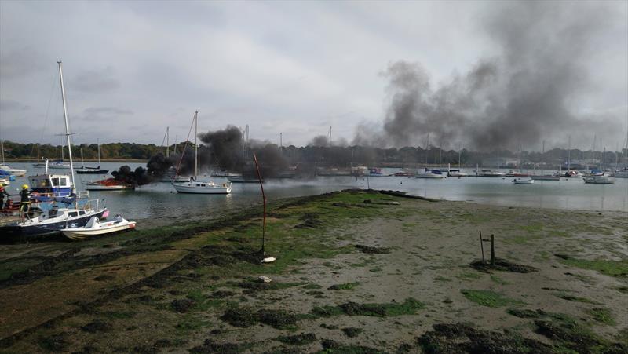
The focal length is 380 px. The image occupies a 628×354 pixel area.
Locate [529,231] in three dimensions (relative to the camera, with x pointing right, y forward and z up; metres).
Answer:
(12.14, 21.42, -3.09)

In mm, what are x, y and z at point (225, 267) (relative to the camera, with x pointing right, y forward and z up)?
(-2842, 12242, -2905)

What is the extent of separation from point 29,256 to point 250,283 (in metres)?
11.5

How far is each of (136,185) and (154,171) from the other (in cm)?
665

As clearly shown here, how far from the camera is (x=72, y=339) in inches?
284

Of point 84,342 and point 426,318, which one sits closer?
point 84,342

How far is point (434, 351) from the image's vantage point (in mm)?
7258

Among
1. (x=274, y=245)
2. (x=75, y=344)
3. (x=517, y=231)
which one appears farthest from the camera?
(x=517, y=231)

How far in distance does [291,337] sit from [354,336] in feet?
4.25

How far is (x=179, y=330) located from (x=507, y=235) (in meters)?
18.2

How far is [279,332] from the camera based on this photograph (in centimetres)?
789

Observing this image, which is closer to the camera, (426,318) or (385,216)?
(426,318)

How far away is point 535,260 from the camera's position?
48.8 feet

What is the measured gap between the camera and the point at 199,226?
23344mm

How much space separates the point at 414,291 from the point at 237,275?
5227 mm

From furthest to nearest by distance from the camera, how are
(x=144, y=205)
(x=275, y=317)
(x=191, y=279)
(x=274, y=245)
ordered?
1. (x=144, y=205)
2. (x=274, y=245)
3. (x=191, y=279)
4. (x=275, y=317)

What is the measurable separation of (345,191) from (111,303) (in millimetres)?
43119

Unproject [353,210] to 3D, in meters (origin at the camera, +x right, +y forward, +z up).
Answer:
(2.99, 28.72, -2.55)

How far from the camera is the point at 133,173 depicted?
65188mm

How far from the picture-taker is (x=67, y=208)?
72.2 ft

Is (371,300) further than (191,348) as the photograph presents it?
Yes

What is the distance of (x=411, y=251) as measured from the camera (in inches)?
620

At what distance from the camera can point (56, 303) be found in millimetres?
8992
